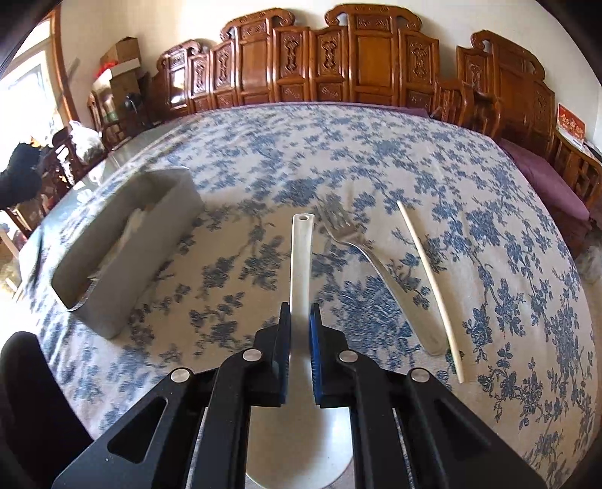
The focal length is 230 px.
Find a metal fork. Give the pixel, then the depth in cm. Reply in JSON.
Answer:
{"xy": [392, 286], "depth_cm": 17.2}

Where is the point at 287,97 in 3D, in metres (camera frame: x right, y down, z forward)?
(-0.072, -0.908, 1.126)

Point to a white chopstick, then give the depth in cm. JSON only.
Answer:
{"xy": [434, 285], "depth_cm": 16.5}

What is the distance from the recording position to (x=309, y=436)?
10.8cm

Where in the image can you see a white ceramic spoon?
[301,248]

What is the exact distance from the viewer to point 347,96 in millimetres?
1018

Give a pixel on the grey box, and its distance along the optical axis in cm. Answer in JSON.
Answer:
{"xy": [124, 245], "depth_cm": 16.1}

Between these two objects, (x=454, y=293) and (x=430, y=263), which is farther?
(x=430, y=263)

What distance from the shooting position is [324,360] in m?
0.079

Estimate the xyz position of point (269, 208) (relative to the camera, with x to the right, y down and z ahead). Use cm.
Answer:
(-3.4, -5.0, 25.4)

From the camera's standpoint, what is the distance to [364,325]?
156 millimetres

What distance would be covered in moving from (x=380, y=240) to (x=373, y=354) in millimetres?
108

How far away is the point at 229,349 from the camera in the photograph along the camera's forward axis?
0.499 feet

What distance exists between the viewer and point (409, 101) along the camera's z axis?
90.7 centimetres

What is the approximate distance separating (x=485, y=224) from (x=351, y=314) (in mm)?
204

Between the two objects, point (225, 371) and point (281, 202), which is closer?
point (225, 371)

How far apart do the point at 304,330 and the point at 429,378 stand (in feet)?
0.217

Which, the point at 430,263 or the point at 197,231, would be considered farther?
the point at 197,231

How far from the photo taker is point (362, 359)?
7.7 centimetres

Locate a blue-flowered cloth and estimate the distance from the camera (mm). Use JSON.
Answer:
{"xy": [263, 158], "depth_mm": 347}

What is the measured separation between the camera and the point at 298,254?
14.1 centimetres

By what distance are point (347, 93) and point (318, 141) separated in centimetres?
93.8
